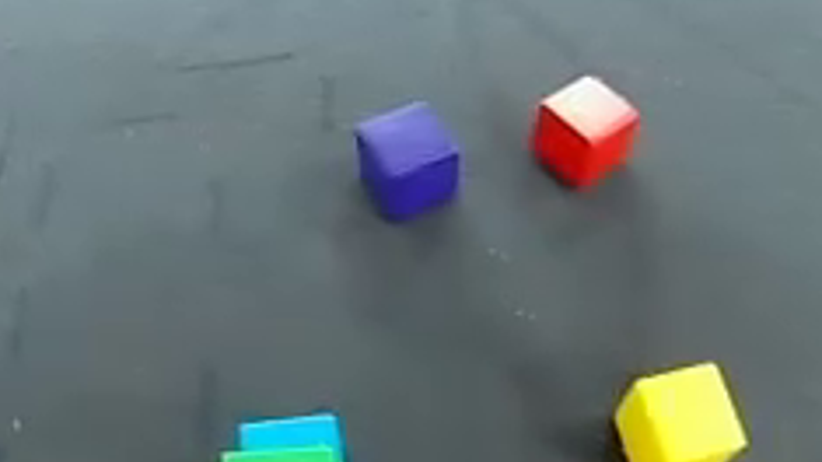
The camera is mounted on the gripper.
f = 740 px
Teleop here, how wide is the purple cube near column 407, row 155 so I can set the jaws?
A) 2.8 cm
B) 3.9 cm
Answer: B)
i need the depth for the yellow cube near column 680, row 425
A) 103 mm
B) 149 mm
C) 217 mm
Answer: C)
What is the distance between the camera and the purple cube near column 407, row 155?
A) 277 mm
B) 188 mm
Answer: A)
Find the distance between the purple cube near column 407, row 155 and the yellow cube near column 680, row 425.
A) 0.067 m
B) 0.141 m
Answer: B)
